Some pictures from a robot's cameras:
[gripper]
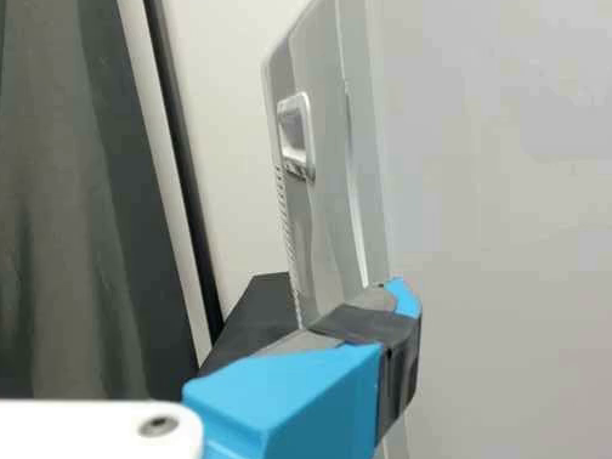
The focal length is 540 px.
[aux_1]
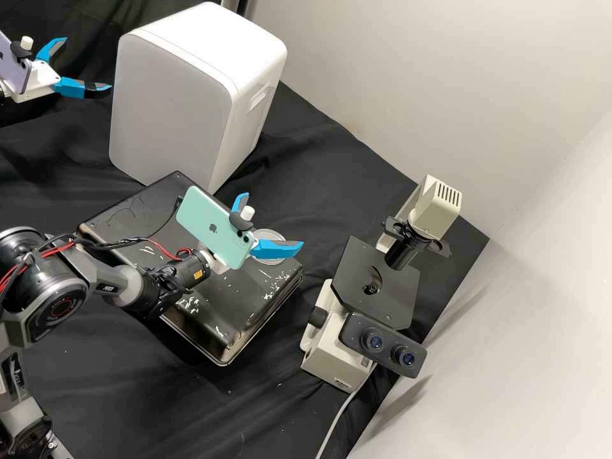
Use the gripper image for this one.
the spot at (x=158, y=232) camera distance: 80.7 cm
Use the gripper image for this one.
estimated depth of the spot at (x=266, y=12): 77.2 cm
